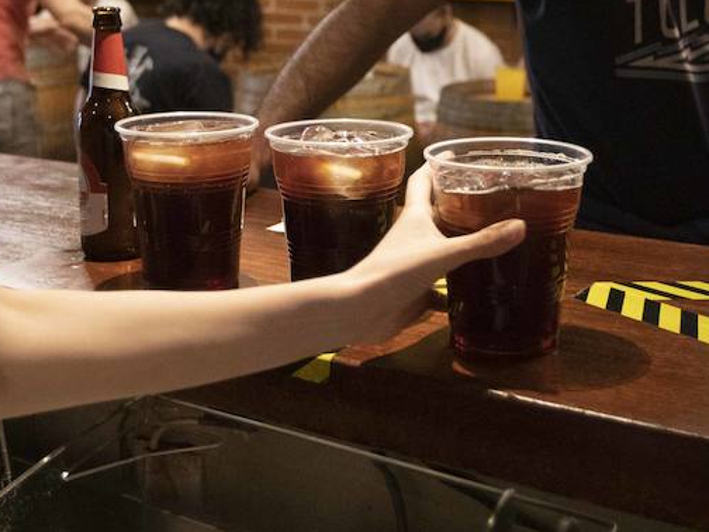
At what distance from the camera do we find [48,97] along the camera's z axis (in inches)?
210

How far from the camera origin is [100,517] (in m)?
1.13

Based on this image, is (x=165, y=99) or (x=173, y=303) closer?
(x=173, y=303)

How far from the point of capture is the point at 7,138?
4.76 m

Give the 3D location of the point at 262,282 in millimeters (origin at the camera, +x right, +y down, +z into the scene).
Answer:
(-108, 17, 1366)

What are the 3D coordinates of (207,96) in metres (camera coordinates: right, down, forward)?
(-0.53, -0.62, 4.14)

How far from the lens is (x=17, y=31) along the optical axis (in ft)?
15.2

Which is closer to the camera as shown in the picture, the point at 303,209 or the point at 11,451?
the point at 303,209

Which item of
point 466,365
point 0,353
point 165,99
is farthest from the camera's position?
point 165,99

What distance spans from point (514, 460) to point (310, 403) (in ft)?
0.70

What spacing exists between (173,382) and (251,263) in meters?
0.45

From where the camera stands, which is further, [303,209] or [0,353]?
[303,209]

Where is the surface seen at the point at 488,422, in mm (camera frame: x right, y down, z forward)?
(118, 135, 1042)

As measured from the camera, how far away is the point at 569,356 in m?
1.11

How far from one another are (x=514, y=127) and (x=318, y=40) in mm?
1966

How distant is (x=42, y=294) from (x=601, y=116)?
132 cm

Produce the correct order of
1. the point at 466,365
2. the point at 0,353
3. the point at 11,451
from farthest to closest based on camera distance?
the point at 11,451 → the point at 466,365 → the point at 0,353

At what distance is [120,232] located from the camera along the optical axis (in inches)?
58.6

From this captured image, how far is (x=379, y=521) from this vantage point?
3.57 feet

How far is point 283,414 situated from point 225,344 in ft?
0.66

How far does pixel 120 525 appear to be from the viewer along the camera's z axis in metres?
1.14

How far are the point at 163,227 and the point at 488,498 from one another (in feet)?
1.65

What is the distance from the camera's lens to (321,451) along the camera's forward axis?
110cm
